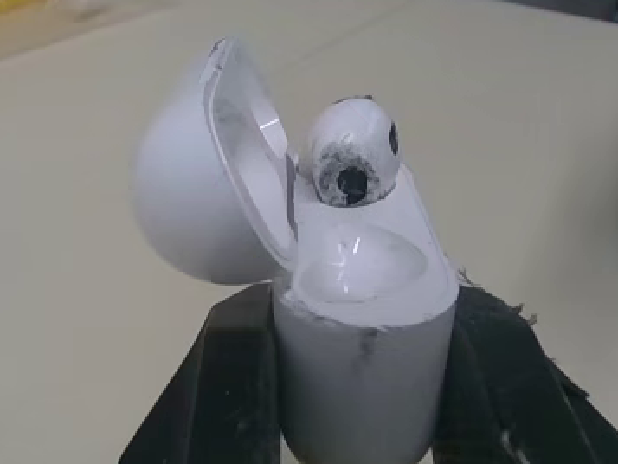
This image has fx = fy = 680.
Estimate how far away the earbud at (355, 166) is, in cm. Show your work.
True span ~ 1.3 cm
Opposite edges: (348, 100), (360, 205)
Span in the image = sqrt((360 - 348)**2 + (205 - 100)**2) = 106 px
Distance from the camera = focal length * true span / span in the image = 680 * 1.3 / 106 = 8.3 cm
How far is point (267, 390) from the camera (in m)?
0.065
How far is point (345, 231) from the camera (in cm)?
7.6
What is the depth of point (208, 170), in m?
0.072
